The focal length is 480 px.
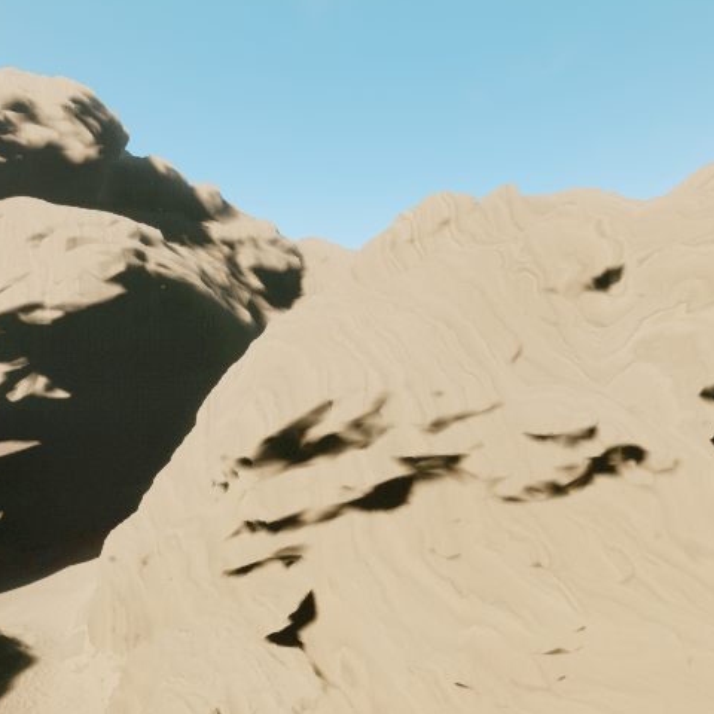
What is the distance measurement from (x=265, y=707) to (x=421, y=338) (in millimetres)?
20000

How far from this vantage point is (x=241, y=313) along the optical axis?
7981 cm

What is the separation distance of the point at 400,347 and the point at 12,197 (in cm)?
6426

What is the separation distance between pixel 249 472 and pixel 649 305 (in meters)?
24.6

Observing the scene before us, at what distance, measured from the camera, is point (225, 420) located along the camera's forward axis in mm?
30455

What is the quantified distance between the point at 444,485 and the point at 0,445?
165 ft

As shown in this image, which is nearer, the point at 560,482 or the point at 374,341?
the point at 560,482

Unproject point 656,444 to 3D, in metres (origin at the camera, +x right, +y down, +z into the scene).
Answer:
(14.36, 4.18, 22.52)

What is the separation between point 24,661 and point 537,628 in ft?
104

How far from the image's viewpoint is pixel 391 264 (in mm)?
37160

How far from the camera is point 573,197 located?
35.9 m

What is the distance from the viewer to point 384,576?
81.5ft

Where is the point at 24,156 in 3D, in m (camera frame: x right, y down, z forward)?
(-46.64, -28.04, 67.89)

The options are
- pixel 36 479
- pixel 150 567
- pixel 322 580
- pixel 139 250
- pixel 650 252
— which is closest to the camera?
pixel 322 580

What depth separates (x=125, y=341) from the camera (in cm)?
6225

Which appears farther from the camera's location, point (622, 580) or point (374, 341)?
point (374, 341)

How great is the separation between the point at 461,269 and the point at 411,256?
16.3 ft

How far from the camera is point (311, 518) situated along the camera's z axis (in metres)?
27.3

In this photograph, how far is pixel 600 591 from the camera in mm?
21060

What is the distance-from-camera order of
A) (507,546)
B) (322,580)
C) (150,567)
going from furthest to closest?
(150,567)
(322,580)
(507,546)

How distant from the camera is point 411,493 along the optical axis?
26.2 metres

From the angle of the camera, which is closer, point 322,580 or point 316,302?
point 322,580

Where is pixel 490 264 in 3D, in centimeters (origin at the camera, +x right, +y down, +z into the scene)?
(932, -646, 3319)
